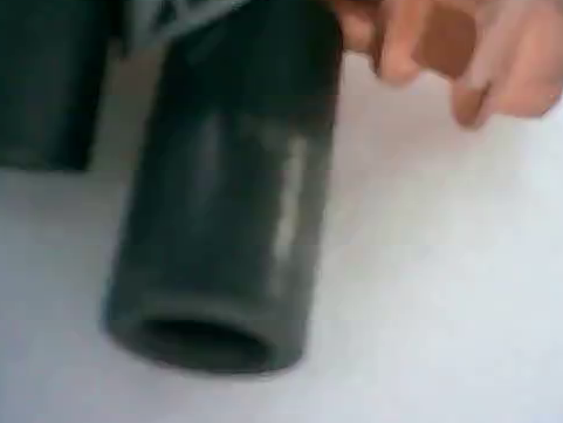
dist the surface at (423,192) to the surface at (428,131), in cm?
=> About 1.7cm.
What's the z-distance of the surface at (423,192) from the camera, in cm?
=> It's roughly 14.5cm from the lens.
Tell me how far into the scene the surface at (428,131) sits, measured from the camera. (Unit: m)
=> The surface at (428,131) sits about 0.138m away.
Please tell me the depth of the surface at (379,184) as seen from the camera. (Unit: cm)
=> Roughly 14.4cm from the viewpoint.
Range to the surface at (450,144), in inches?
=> 5.5in from the camera.
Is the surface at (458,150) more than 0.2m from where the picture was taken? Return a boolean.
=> false
